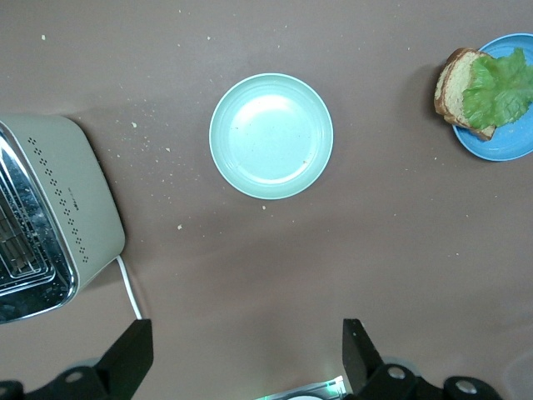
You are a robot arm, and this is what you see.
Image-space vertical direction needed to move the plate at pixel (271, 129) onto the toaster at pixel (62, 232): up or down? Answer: Down.
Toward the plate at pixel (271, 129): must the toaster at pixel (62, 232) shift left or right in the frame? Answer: Right.
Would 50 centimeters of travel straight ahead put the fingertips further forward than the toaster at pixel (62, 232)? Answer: Yes.
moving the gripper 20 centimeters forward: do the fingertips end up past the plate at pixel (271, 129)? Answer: No.
